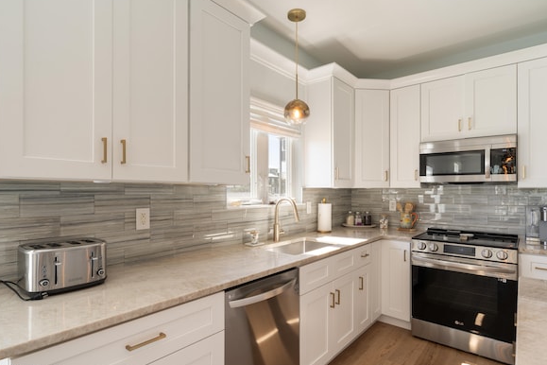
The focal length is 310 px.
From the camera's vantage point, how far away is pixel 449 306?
252 centimetres

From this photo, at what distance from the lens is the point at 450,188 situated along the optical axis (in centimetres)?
314

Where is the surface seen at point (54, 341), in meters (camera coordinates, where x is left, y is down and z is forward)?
(0.62, 0.45, 0.87)

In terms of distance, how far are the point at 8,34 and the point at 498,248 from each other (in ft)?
10.1

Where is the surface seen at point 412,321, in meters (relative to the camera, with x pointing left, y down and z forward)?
(-1.25, 1.25, 2.71)

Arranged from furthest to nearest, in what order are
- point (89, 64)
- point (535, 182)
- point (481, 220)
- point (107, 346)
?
point (481, 220)
point (535, 182)
point (89, 64)
point (107, 346)

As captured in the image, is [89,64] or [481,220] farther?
[481,220]

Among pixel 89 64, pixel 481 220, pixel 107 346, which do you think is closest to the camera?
pixel 107 346

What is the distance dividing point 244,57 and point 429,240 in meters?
2.12

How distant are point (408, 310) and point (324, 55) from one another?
104 inches

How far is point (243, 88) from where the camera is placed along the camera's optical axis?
6.30 ft

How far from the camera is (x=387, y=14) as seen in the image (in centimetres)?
246

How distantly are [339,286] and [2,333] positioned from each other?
1931mm

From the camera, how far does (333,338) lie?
7.26 ft

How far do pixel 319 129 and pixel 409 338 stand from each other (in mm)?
2071

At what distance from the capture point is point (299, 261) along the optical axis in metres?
1.84

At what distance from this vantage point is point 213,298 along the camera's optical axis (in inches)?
52.8

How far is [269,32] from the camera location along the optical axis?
2.68 meters

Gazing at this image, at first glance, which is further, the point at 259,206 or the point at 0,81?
the point at 259,206

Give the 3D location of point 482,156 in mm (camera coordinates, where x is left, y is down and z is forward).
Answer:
(-1838, -228, 2681)

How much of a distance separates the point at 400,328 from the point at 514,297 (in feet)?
3.34

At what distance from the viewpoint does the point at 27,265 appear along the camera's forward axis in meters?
1.12

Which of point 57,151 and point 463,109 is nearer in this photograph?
point 57,151
